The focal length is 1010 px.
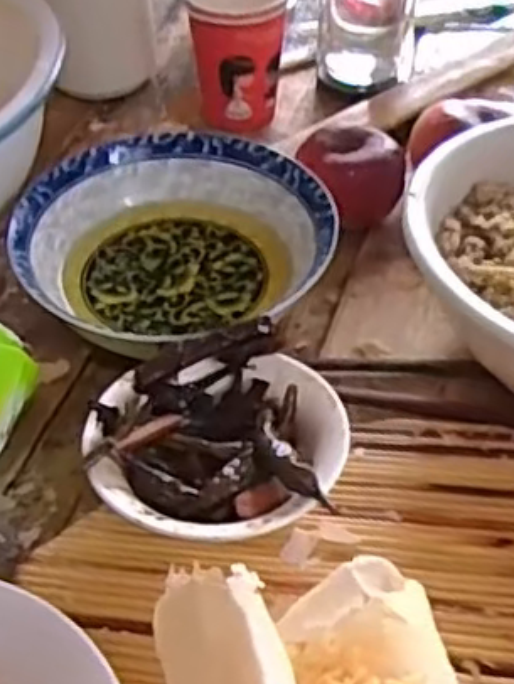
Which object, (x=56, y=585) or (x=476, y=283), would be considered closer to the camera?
(x=56, y=585)

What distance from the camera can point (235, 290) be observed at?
0.57 meters

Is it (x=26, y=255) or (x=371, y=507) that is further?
(x=26, y=255)

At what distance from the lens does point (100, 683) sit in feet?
1.18

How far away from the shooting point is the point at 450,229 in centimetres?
53.5

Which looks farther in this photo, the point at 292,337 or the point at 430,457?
the point at 292,337

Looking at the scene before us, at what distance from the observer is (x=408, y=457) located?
48.3 cm

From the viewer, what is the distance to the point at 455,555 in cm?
43.8

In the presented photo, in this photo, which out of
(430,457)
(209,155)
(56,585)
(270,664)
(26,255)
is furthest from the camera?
(209,155)

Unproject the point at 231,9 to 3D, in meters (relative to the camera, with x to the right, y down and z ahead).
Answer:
(-0.017, -0.217, 0.663)

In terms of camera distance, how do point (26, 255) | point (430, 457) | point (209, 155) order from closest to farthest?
point (430, 457) < point (26, 255) < point (209, 155)

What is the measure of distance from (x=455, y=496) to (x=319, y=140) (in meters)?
0.27

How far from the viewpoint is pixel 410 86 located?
28.83 inches

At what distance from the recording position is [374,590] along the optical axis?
1.010ft

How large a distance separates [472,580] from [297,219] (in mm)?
242

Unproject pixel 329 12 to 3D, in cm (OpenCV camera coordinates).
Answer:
(5.0, -22.9, 71.0)

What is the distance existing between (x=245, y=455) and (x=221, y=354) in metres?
0.06

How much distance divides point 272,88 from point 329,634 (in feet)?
1.62

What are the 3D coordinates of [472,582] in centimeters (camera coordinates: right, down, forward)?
(9.0, 10.1, 42.8)

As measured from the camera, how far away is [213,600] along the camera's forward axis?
25.9 cm

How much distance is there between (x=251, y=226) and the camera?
0.62 m

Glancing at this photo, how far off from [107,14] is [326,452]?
41.8cm

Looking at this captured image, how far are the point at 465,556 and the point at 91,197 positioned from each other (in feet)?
1.03
